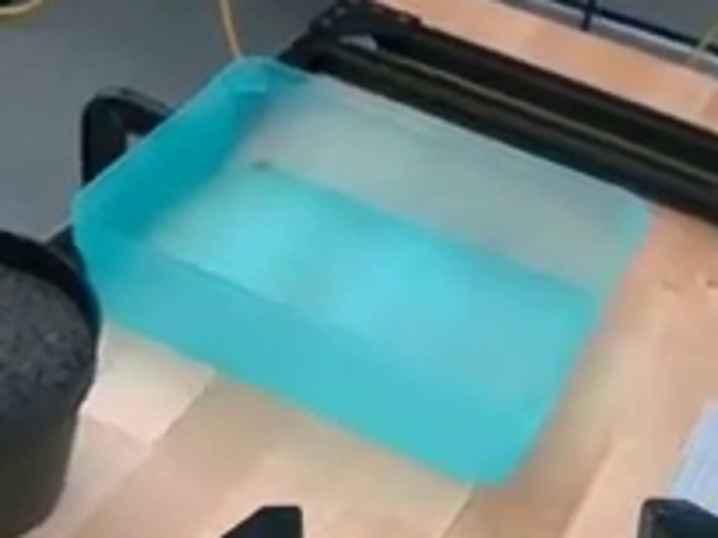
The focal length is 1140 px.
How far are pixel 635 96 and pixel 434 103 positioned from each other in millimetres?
158

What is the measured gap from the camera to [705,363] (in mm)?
641

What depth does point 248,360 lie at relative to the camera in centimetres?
57.1

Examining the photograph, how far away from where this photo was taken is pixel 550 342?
0.636 meters

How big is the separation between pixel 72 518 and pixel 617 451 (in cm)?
27.2

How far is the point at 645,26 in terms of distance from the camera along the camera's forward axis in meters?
2.934

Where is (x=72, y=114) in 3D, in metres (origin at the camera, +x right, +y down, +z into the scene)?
(-0.565, -0.301, 2.251)

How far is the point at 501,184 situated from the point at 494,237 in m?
0.034

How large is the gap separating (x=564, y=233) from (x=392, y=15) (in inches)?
10.44

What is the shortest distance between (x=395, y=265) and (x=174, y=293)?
153 millimetres

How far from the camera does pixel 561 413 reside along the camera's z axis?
0.596m

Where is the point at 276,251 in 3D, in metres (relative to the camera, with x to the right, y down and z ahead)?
(-0.049, -0.009, 0.664)

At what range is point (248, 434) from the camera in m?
0.557

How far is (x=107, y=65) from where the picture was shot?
2403mm

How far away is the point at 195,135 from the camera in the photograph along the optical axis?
660mm

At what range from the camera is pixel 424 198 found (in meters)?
0.712

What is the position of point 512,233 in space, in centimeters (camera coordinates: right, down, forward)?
(9.2, -2.0, 69.4)

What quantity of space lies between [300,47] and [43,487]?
0.418 m
